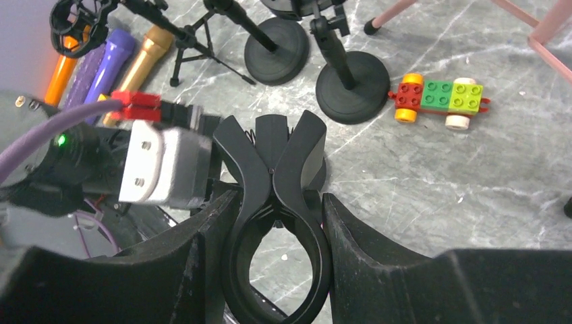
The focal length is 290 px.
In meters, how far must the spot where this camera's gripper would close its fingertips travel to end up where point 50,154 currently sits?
0.141

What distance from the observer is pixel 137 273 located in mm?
51

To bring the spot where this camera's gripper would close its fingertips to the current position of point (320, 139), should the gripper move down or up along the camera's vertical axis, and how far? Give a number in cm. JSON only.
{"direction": "up", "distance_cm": 2.9}

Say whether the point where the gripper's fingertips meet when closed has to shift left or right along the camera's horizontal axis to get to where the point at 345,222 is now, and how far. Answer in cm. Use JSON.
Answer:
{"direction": "right", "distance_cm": 2.4}

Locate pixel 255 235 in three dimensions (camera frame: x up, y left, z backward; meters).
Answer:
(-0.032, 0.015, -0.127)

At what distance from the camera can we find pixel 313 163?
0.141m

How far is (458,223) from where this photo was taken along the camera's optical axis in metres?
0.378

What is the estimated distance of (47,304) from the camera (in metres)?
0.037

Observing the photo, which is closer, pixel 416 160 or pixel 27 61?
pixel 416 160

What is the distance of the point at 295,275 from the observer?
45.1 cm

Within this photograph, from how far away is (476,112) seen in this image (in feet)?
1.130

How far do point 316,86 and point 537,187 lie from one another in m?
0.317

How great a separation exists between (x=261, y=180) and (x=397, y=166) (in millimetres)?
327

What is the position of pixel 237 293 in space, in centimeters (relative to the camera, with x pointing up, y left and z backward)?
(-5.0, 2.0, -10.9)

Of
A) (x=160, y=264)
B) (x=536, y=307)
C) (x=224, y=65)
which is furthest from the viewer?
(x=224, y=65)

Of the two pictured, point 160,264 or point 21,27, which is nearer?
point 160,264

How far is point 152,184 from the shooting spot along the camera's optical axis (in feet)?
0.531

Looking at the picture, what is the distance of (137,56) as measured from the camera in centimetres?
57.0

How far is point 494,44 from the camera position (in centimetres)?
38.1

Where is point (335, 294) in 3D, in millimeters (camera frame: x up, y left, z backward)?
(-46, -15, -100)

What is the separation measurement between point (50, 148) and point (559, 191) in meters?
0.492

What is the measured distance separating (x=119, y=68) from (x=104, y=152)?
0.492m

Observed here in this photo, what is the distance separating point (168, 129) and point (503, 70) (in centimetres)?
41.5

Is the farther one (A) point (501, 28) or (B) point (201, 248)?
(A) point (501, 28)

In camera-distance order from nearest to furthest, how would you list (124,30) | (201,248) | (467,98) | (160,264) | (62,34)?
(160,264)
(201,248)
(467,98)
(62,34)
(124,30)

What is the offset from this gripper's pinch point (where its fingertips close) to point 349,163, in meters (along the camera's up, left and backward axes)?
(0.014, -0.093, -0.287)

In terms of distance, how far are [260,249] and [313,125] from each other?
37.9 cm
